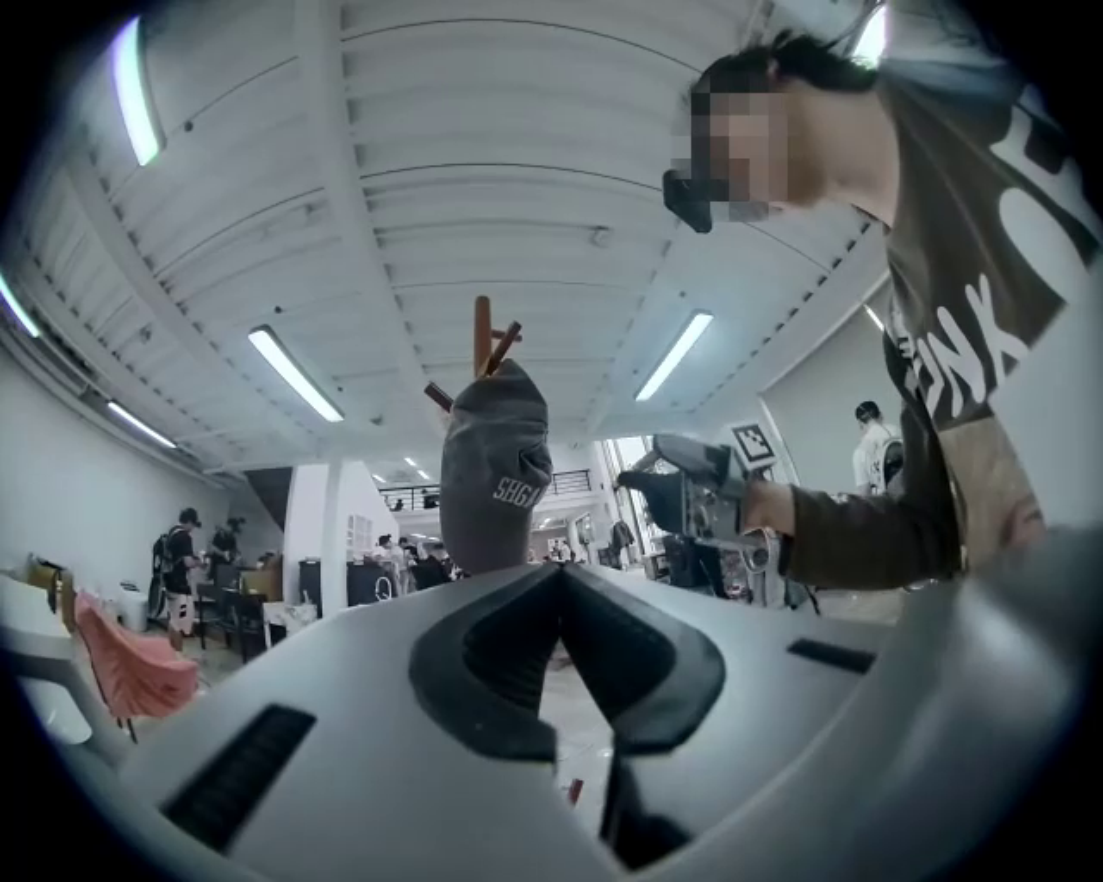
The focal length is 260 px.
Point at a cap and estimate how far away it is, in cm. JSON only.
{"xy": [495, 465], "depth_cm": 25.2}
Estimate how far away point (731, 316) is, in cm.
211.4
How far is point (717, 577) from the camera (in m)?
2.773
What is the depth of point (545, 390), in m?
2.832
